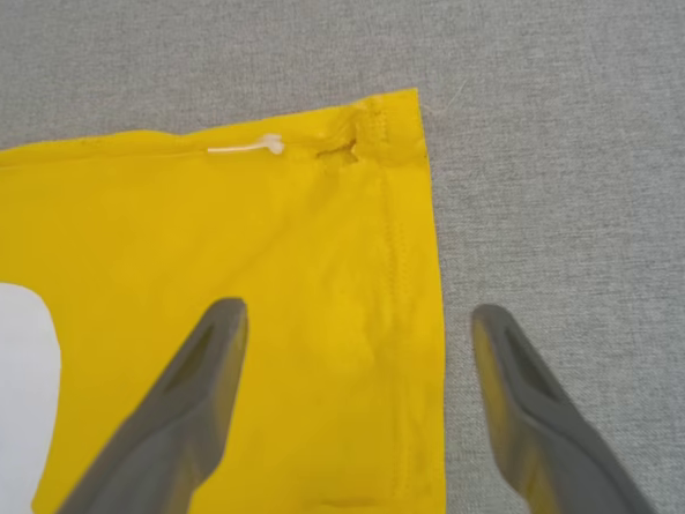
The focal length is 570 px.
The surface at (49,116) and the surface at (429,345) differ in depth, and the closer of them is the surface at (429,345).
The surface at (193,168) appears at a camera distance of 0.22 m.
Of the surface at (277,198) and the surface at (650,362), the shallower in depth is the surface at (650,362).
